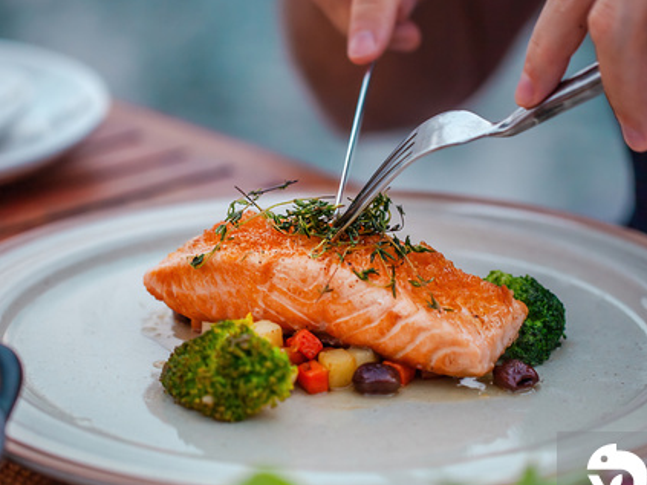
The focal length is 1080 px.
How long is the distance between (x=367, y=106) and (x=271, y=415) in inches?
109

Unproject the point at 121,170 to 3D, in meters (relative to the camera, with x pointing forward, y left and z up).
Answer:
(3.47, 0.65, 0.23)

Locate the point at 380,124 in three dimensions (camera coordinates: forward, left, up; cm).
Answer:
(461, -24, 50)

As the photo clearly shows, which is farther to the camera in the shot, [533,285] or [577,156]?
[577,156]

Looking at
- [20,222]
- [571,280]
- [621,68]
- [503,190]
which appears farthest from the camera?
[503,190]

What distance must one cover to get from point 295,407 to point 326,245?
1.61 ft

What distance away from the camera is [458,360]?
2.12m

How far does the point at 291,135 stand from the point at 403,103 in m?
5.23

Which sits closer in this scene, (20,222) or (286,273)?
(286,273)

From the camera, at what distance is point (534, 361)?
2183 millimetres

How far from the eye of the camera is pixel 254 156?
359cm

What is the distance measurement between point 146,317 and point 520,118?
3.06ft

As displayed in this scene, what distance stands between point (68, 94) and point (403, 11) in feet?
4.32

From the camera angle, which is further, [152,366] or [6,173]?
[6,173]

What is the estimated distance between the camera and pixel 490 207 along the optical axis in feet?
9.63

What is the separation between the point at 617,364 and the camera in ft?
7.16

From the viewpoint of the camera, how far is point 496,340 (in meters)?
2.15

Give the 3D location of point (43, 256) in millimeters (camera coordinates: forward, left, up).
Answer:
(2579, 670, -33)

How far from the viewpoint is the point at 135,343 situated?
2.27m

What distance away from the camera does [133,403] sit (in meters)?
1.99

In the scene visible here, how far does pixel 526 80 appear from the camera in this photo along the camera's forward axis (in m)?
2.21

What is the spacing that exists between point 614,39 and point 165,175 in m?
1.76

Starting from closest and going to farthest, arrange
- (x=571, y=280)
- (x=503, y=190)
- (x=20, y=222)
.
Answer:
(x=571, y=280)
(x=20, y=222)
(x=503, y=190)
